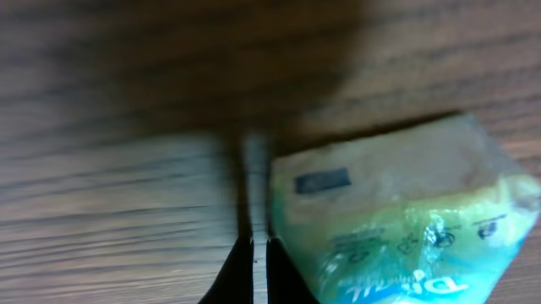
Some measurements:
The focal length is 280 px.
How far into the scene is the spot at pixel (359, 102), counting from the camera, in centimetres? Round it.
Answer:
7cm
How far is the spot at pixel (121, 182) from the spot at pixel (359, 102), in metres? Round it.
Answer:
0.07m
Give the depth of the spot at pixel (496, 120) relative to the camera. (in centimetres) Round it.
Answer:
7cm
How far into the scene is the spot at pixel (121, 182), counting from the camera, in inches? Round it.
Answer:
3in
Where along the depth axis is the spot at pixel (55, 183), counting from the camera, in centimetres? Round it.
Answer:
8cm
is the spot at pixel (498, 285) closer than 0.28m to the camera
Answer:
yes
